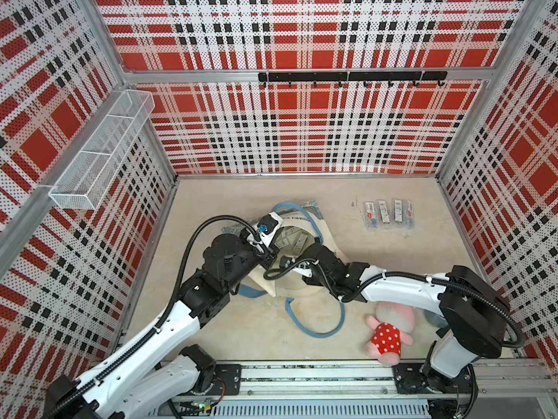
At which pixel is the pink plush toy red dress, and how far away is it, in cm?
(387, 343), 74.9 cm
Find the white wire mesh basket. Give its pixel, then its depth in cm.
(83, 185), 69.4 cm
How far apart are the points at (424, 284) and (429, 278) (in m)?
0.02
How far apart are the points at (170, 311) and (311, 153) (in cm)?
87.4
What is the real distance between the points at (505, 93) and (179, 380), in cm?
119.8
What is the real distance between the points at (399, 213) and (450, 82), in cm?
47.8
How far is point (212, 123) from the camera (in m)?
1.08
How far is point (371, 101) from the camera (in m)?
1.02
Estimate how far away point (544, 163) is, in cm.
76.2
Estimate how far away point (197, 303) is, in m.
0.52
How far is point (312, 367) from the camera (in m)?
0.78
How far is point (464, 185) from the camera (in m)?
1.12
